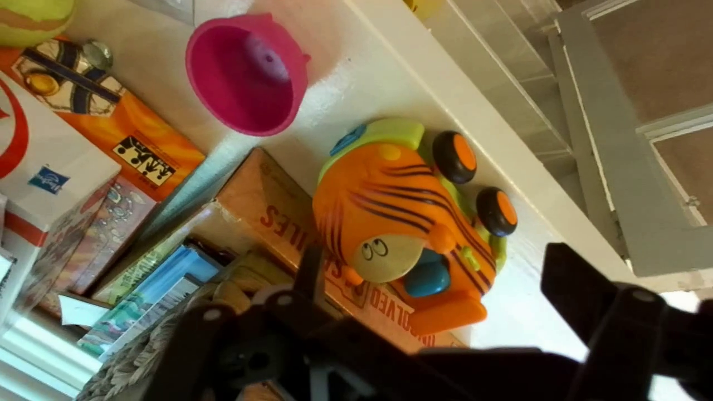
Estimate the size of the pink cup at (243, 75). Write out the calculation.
Physical span: about 5.8 cm
Endpoints: (209, 110), (288, 31)
Span in pixels = sqrt((288 - 209)^2 + (110 - 31)^2) = 112 px
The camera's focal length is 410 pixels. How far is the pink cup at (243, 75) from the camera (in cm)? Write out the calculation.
Depth = focal length * physical span / span in pixels = 410 * 5.8 / 112 = 21.2 cm
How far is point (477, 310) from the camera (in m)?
0.218
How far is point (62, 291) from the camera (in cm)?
35.4
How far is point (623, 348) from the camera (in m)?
0.088
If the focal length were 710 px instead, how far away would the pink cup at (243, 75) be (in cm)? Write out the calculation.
Depth = focal length * physical span / span in pixels = 710 * 5.8 / 112 = 36.8 cm
